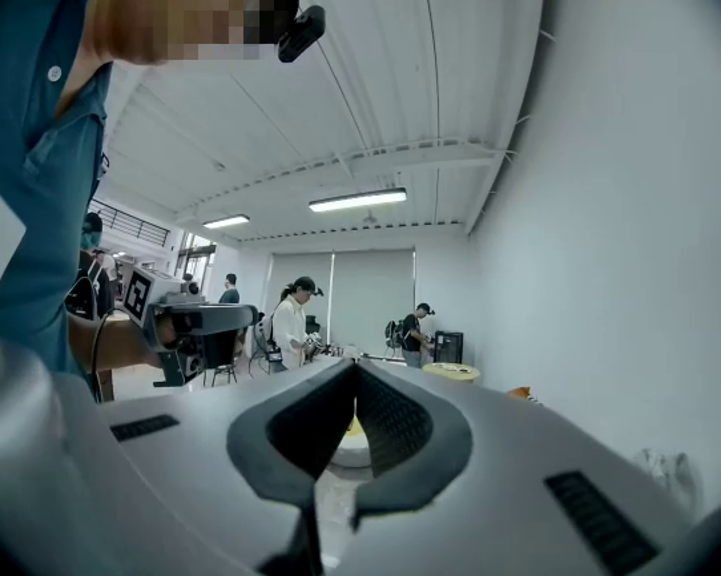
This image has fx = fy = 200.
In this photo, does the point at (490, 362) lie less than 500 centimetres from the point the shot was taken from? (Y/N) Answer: Y
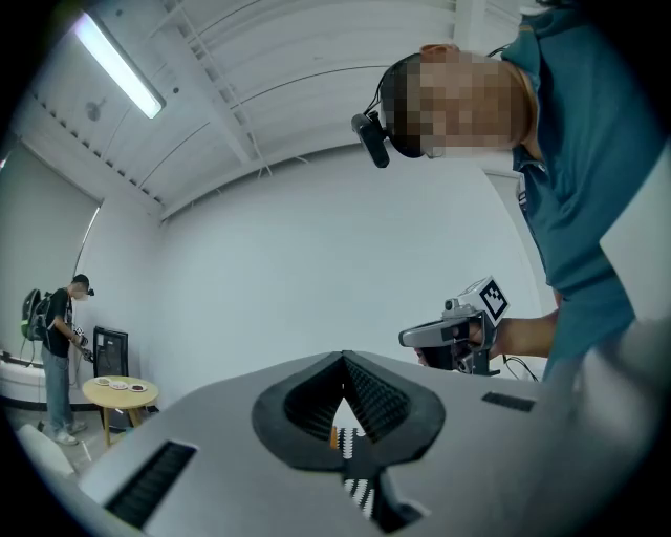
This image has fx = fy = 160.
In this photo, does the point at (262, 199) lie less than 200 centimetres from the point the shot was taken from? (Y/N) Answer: Y
